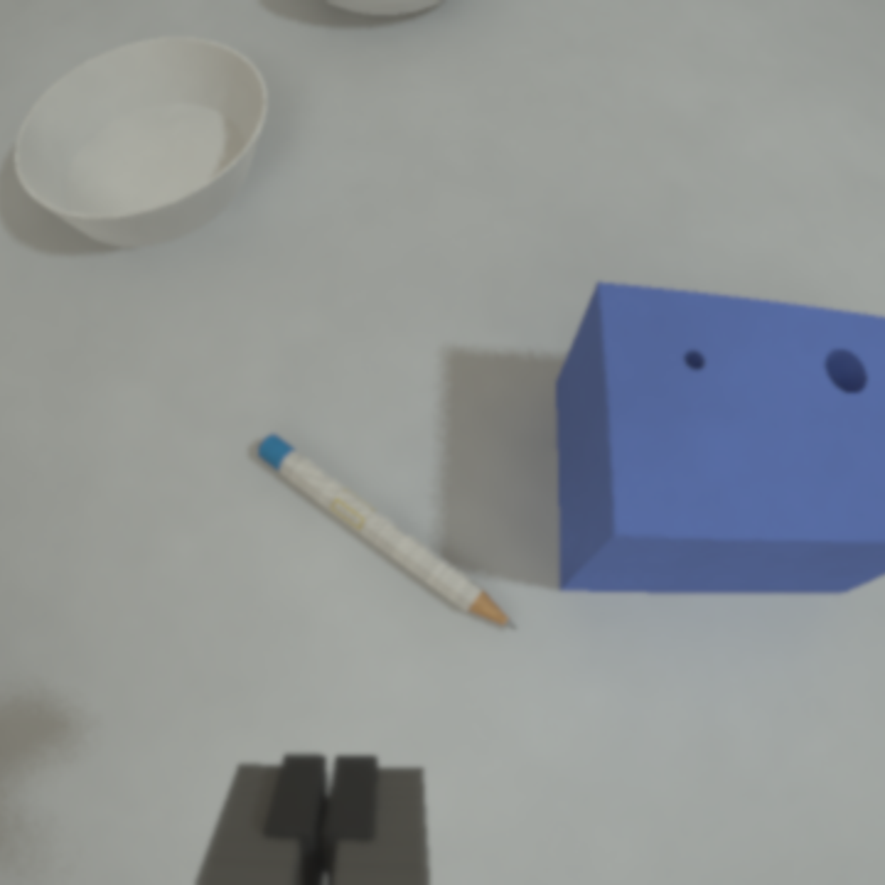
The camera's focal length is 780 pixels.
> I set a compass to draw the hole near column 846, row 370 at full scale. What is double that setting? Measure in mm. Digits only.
17
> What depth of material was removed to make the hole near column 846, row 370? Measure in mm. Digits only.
16
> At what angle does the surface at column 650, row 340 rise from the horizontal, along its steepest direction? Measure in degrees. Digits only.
0
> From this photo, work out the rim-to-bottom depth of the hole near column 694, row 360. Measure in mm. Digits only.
8
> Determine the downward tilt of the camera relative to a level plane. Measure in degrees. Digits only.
67
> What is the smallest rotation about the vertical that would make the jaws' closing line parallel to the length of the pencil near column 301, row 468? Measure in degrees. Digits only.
37
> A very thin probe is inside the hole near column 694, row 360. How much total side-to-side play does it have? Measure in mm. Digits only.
7
